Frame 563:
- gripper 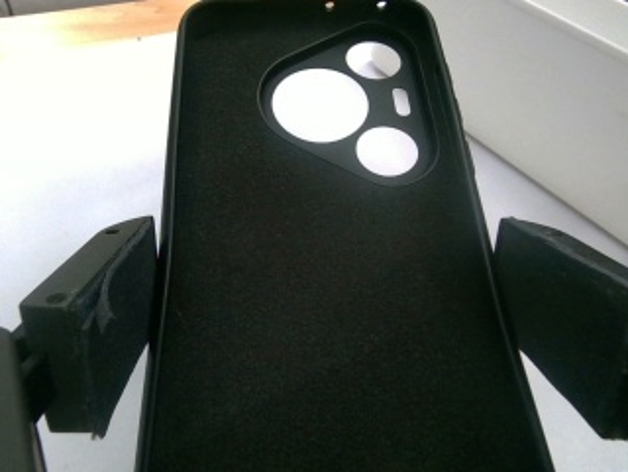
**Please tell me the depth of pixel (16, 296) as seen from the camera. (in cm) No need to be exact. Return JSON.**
{"answer_cm": 17}

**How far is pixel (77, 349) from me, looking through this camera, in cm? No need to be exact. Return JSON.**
{"answer_cm": 6}

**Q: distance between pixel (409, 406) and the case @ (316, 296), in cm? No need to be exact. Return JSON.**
{"answer_cm": 3}

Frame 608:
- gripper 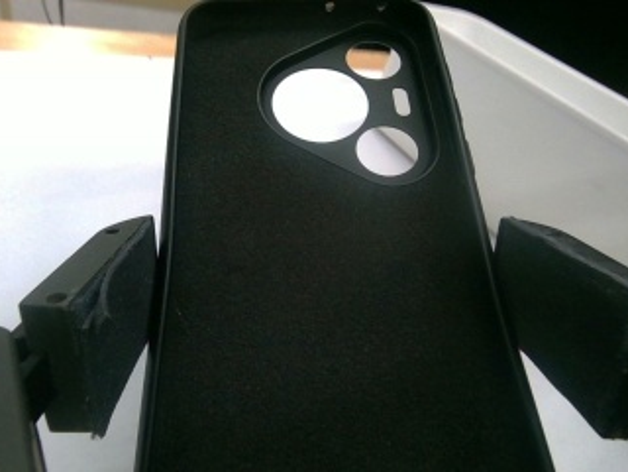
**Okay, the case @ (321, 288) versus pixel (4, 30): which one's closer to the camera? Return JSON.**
{"answer": "case @ (321, 288)"}

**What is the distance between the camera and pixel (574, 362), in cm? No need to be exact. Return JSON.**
{"answer_cm": 8}

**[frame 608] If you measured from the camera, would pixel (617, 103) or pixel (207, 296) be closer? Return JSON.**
{"answer": "pixel (207, 296)"}

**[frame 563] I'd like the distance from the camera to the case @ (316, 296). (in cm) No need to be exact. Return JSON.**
{"answer_cm": 9}

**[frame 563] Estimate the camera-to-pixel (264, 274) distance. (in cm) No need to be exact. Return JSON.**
{"answer_cm": 9}

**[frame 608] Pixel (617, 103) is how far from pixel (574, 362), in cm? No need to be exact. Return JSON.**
{"answer_cm": 30}

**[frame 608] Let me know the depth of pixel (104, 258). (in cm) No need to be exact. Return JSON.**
{"answer_cm": 7}

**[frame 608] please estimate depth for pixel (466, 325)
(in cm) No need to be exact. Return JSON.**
{"answer_cm": 9}

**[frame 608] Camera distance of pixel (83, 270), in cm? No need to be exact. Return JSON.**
{"answer_cm": 7}

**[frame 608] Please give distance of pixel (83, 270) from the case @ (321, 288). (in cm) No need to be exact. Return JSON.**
{"answer_cm": 4}

